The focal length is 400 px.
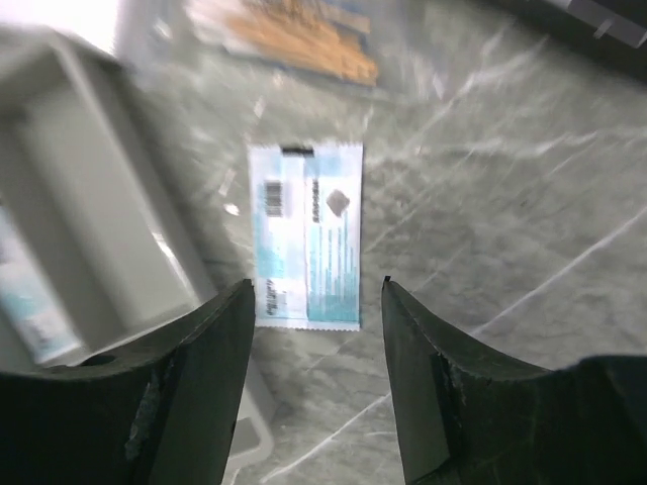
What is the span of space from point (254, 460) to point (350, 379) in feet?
0.219

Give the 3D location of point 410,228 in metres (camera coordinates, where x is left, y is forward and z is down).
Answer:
(-0.043, 0.213, -0.006)

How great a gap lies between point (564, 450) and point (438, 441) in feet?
0.114

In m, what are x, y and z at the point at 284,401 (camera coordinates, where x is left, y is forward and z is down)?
(0.028, 0.239, 0.097)

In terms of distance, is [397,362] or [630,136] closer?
[397,362]

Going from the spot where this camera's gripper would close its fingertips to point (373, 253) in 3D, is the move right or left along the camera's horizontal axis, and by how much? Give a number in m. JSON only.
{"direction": "right", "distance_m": 0.028}

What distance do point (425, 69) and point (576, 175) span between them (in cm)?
9.4

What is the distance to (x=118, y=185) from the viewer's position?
225 mm

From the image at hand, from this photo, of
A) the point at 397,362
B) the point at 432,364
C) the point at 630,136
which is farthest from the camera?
the point at 630,136

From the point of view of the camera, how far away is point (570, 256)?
0.207 meters

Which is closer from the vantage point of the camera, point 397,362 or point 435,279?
point 397,362

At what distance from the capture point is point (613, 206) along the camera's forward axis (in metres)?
0.200

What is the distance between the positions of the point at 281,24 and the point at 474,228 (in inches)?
5.60

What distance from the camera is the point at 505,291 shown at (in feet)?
0.701

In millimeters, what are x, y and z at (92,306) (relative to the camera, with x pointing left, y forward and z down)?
(144, 238, 40)

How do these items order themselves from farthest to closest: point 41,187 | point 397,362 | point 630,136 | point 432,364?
point 41,187
point 630,136
point 397,362
point 432,364

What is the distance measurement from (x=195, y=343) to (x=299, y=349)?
0.150 meters

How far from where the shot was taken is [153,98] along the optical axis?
214 mm

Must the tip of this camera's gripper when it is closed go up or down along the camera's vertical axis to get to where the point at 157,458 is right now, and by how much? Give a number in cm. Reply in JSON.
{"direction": "down", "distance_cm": 2.0}

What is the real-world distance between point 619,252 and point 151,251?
0.255 metres

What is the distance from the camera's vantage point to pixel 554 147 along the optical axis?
0.650 feet

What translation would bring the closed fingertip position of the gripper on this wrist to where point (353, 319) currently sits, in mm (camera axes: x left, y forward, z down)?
(-18, 71, 26)

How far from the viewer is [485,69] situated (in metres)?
0.195

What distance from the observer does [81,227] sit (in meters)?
0.232

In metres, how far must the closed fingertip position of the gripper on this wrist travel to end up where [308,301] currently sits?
0.074

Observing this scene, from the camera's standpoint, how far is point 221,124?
21.3 centimetres

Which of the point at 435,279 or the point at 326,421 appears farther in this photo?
the point at 326,421
